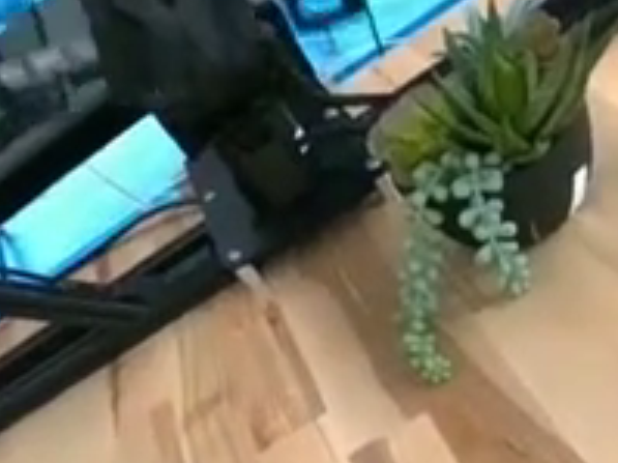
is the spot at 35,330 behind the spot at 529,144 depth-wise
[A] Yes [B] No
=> [A] Yes
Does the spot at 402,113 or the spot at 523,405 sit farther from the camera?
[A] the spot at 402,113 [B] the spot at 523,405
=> [A] the spot at 402,113
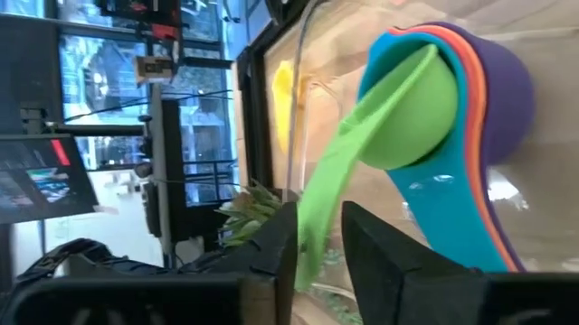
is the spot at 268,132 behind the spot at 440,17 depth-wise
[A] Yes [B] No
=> [A] Yes
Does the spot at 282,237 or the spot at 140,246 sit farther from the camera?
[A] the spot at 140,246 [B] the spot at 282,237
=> [A] the spot at 140,246
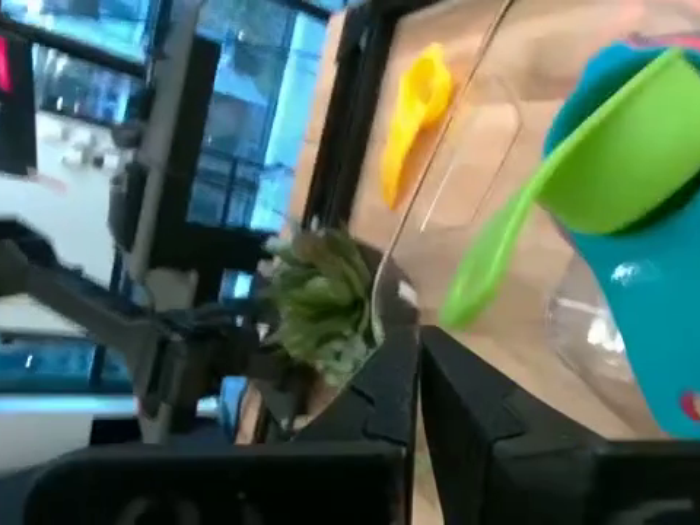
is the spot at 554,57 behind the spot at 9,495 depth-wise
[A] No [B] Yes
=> [A] No
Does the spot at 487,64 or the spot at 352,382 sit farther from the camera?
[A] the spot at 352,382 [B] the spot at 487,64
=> [B] the spot at 487,64
